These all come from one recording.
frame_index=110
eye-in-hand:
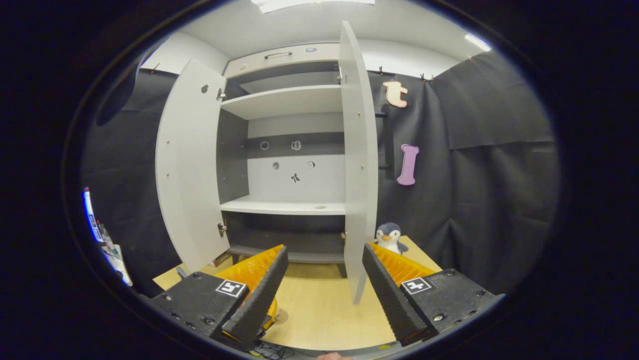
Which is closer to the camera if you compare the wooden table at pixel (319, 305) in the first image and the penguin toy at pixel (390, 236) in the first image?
The wooden table
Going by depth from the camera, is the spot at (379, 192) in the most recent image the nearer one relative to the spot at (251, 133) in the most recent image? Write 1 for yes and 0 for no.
0
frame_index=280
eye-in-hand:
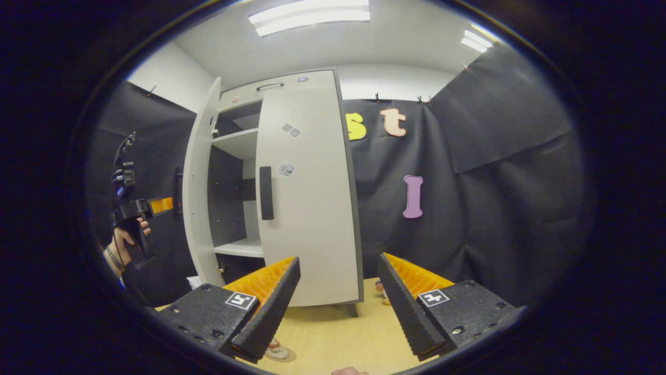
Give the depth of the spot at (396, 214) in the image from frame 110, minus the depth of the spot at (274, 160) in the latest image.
55.2 cm
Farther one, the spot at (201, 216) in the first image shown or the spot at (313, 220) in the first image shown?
The spot at (313, 220) in the first image shown
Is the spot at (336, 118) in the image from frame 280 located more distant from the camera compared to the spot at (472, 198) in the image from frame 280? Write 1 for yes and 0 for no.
0
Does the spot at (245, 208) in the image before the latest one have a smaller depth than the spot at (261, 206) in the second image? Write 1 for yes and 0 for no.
0
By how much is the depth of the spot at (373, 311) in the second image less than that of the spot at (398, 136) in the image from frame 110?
36.6 cm
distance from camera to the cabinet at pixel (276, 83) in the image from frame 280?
47.2 cm
